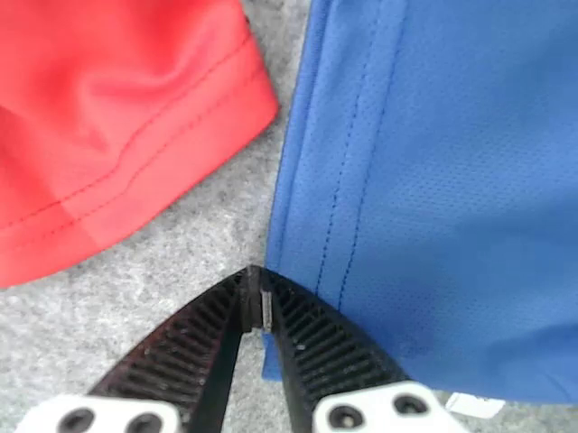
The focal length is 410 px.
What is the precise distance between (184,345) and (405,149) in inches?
2.90

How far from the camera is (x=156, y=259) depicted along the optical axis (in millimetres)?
125

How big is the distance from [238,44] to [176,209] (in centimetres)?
5.0

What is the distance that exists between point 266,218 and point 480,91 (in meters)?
0.067

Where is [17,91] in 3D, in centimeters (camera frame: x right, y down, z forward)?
(-6.7, -3.2, 10.2)

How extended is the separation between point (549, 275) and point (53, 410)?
0.125 metres

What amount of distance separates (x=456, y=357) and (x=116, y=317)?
10.5 cm

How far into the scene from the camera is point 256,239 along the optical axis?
12.4cm

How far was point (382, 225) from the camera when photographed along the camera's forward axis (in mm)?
113

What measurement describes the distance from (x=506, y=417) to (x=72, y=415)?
136 millimetres

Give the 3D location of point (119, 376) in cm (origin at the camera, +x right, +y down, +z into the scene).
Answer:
(-3.3, 3.1, 8.1)

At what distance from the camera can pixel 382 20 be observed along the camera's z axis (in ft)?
0.335

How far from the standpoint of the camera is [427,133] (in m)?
0.108

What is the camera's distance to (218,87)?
0.101 metres

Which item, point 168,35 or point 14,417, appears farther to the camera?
point 14,417

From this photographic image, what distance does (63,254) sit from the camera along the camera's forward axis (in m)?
0.115

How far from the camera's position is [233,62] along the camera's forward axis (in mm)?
100

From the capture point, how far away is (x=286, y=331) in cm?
9.6

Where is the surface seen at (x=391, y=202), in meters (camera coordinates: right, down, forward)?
(0.028, -0.004, 0.112)
